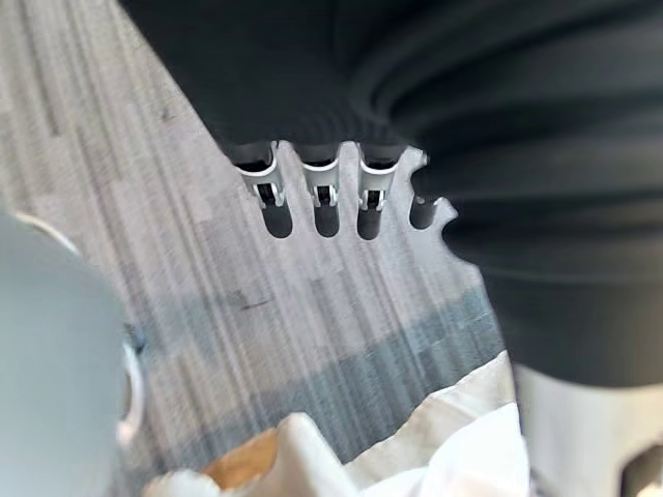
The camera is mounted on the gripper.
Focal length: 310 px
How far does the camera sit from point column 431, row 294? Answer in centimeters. Approximately 70.4 cm
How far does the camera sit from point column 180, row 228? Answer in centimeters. Approximately 55.5 cm
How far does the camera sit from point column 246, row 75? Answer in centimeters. Approximately 6.9 cm
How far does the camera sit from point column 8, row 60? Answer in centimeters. Approximately 50.6 cm
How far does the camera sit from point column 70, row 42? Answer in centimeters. Approximately 54.2 cm
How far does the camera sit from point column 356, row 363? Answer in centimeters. Approximately 61.9 cm
